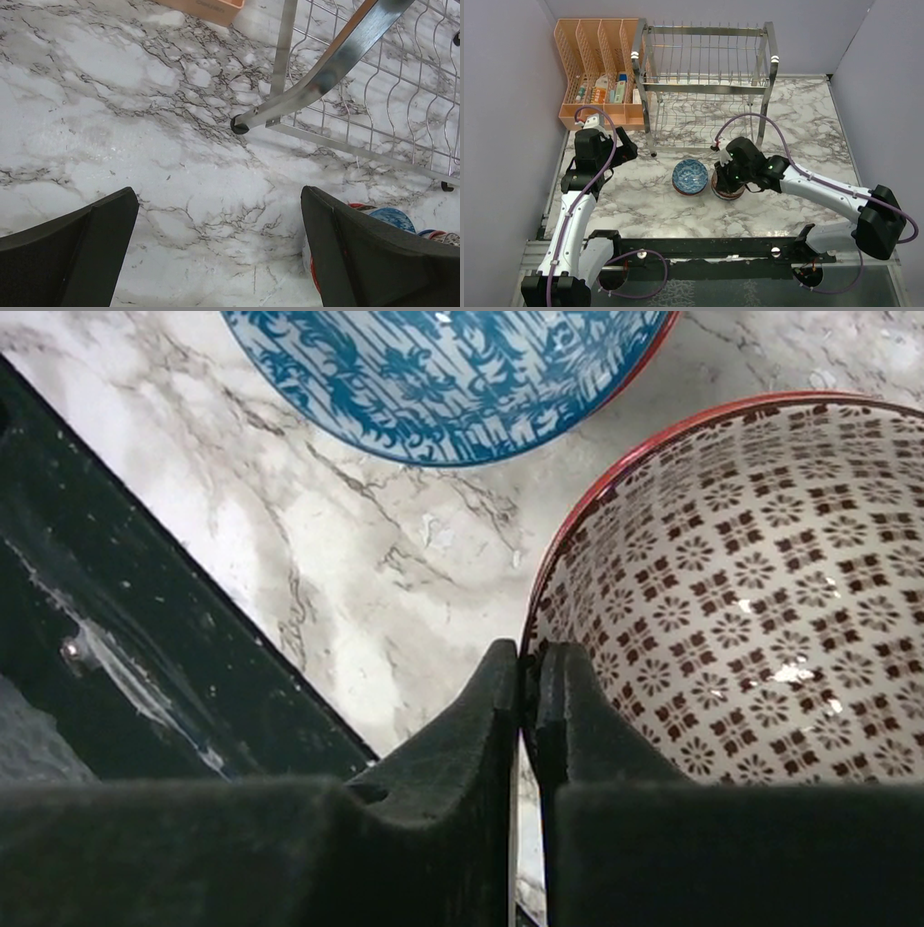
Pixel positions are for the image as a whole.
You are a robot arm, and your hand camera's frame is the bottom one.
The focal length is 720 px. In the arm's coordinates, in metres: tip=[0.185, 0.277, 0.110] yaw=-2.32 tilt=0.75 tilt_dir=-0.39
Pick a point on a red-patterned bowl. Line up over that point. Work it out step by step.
Red-patterned bowl: pixel (823, 600)
Going straight down, the gripper lands at: (567, 626)
Gap right in the image ≈ 0.058 m
Gap up in the image ≈ 0.002 m
Image right, in the arm's axes = (cos(yaw), sin(yaw)) = (cos(-2.32), sin(-2.32)) = (-0.681, -0.732)
Image up, in the arm's axes = (-sin(yaw), cos(yaw)) = (0.732, -0.681)
Move = gap right × image right + gap up × image up = 0.058 × (-0.681, -0.732) + 0.002 × (0.732, -0.681) = (-0.038, -0.044) m
Goal = tip + move = (0.185, 0.277) + (-0.038, -0.044) = (0.147, 0.233) m
Length of the move = √((-0.038)² + (-0.044)²) = 0.058 m
Lined up before the move (within 0.02 m)? 0.058 ≥ 0.02, so no
